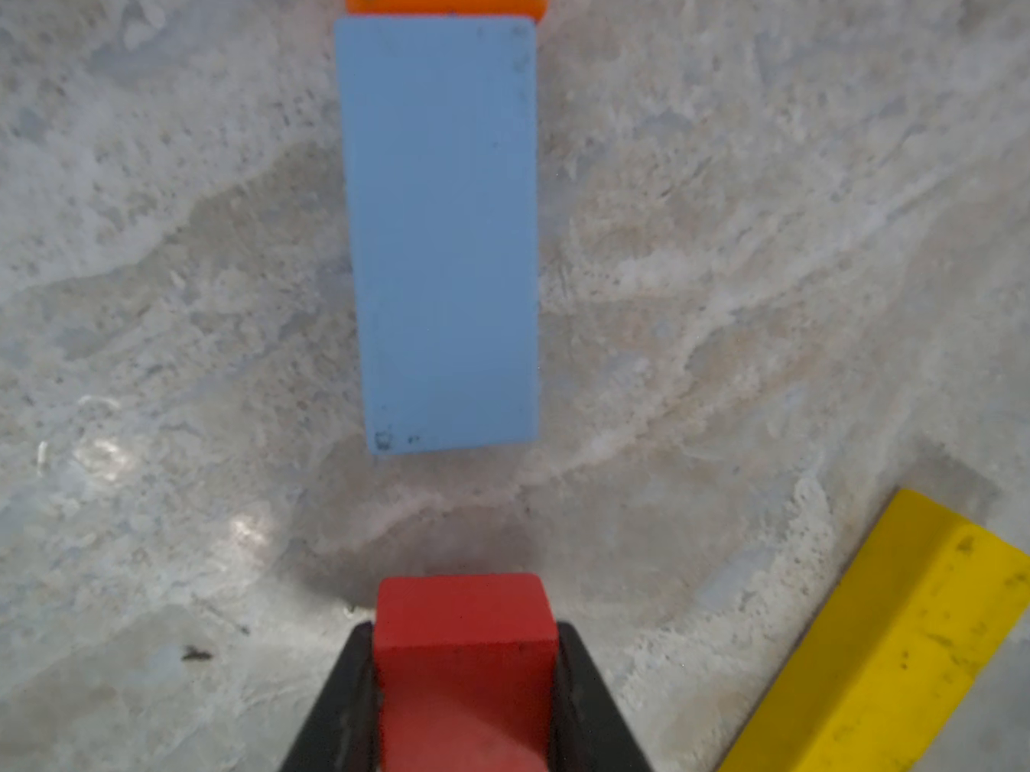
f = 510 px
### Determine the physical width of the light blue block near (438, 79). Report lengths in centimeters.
About 2.8 centimeters, judging by the image.

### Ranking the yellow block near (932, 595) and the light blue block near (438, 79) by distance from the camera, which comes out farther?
The yellow block is further.

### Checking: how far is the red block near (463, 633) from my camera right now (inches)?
Its depth is about 3.2 inches.

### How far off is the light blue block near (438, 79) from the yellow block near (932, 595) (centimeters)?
Roughly 13.5 centimeters in a straight line.

